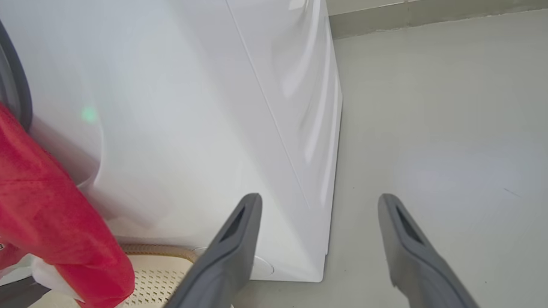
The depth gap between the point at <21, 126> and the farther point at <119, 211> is 87 mm.
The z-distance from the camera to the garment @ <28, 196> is 253 mm.
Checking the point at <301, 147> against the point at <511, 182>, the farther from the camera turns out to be the point at <511, 182>.
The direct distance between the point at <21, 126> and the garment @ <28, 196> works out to 58 mm.
